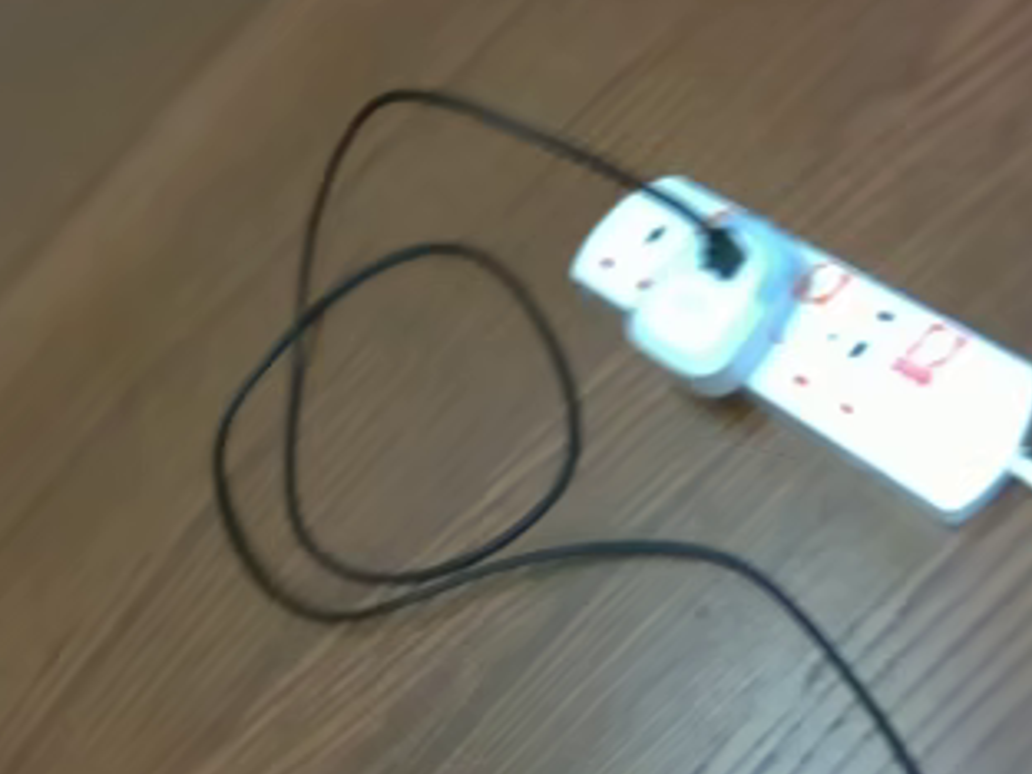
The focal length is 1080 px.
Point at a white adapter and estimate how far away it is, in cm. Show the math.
Location: (848, 352)
Edge pixels: (596, 232), (1017, 456)
Apparent size = √((1017 - 596)² + (456 - 232)²) = 477 px
True size ≈ 20.7 cm
Distance = focal length · true size / apparent size = 1080 · 20.7 / 477 = 46.9 cm
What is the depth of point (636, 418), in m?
0.492
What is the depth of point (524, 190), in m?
0.558
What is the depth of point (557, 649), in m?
0.477
